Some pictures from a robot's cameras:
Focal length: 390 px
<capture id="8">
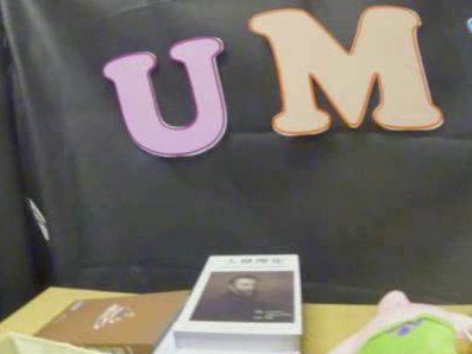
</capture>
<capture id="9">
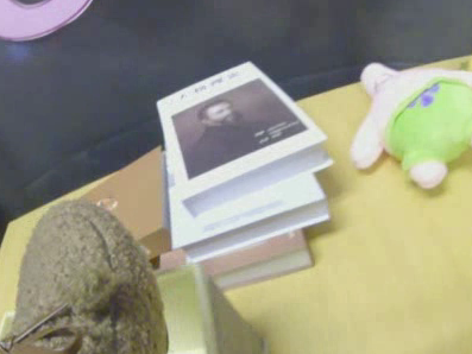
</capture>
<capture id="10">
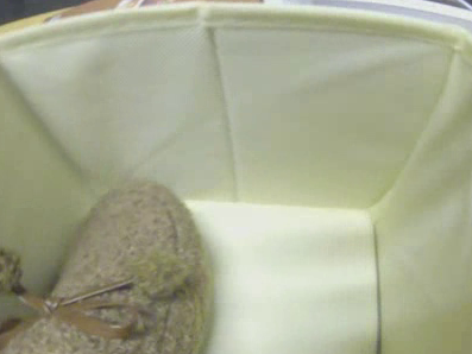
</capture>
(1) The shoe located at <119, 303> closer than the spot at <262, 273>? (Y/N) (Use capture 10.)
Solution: Y.
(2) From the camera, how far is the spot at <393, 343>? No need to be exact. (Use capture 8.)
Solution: 43 cm.
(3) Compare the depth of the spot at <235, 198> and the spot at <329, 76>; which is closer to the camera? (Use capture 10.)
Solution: The spot at <329, 76>.
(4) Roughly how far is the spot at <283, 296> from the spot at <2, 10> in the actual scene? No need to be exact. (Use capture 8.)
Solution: 119 cm.
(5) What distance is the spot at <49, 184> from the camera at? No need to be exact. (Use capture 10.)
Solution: 19 cm.
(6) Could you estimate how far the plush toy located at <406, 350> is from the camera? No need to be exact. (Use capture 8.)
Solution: 42 cm.
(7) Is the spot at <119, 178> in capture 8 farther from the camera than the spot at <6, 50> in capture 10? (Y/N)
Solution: Y.
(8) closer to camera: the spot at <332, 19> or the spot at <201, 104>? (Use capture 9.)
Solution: The spot at <201, 104>.
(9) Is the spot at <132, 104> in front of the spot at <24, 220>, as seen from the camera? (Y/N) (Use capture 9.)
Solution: N.
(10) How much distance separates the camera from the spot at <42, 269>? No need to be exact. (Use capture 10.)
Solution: 18 cm.
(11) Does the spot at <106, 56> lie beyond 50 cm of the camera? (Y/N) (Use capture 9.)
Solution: Y.
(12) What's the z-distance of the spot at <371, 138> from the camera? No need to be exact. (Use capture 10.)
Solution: 18 cm.
